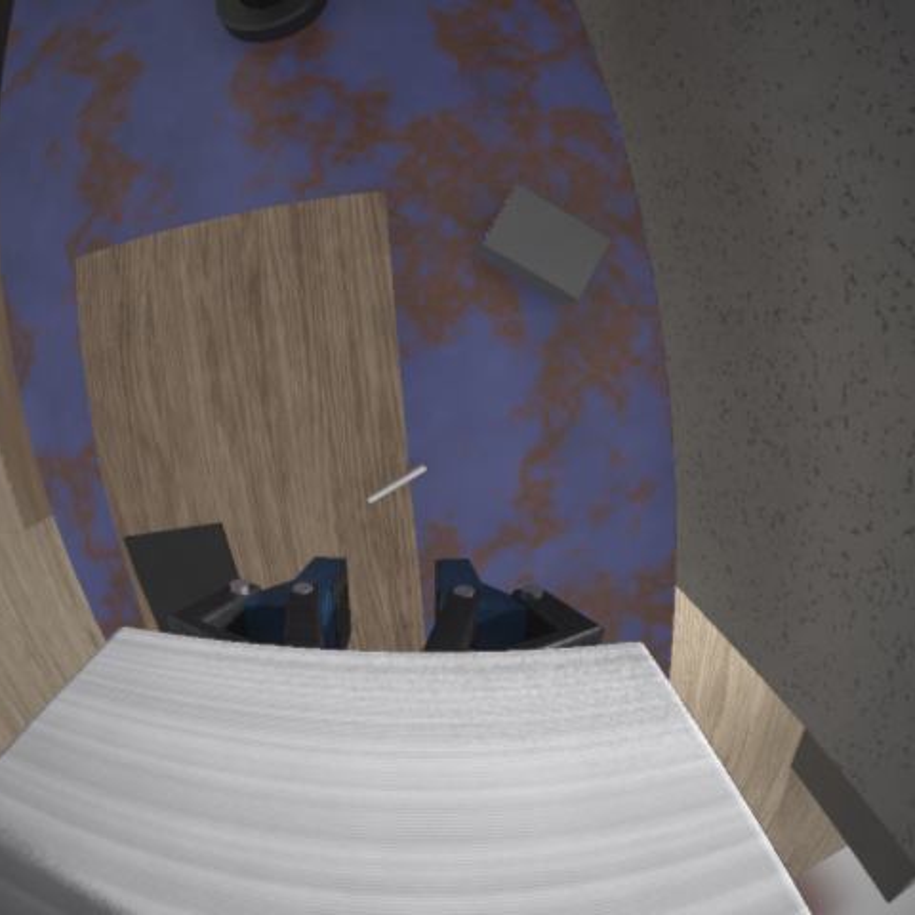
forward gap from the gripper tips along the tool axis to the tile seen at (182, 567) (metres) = 0.216
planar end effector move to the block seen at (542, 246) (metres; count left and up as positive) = -0.080, 0.132
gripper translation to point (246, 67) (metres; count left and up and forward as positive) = 0.130, 0.300, 0.214
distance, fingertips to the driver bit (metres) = 0.216
